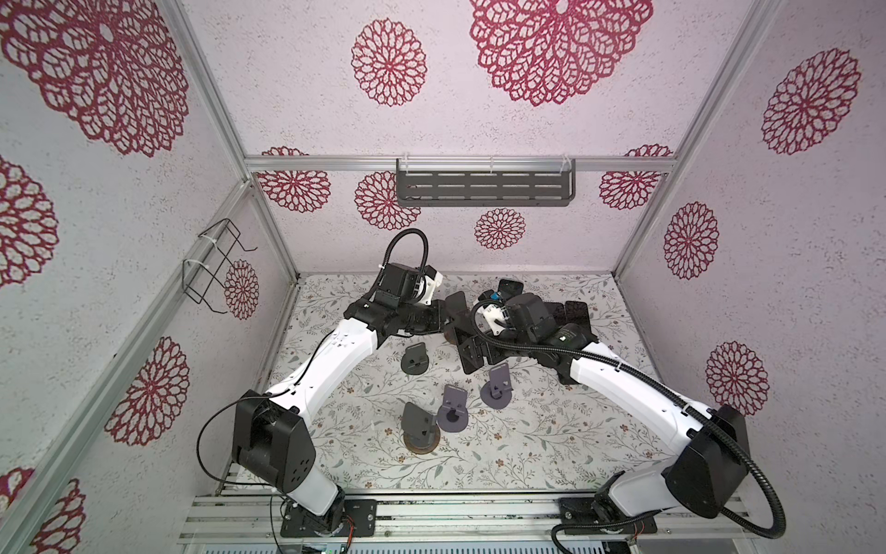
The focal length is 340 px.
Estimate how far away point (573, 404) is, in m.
0.931
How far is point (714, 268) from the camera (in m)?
0.874
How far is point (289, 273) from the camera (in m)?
1.239
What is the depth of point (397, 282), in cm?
62.1
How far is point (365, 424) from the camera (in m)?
0.895
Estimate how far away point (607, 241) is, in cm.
119.1
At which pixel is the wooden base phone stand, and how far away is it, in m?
(422, 432), 0.808 m
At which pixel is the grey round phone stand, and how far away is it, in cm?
(453, 417), 88.8 cm
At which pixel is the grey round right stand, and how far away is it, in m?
(496, 393), 0.892 m
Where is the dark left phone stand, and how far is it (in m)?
(415, 361), 0.961 m
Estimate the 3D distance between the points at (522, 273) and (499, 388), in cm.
52.1
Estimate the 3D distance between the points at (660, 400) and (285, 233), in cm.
112.9
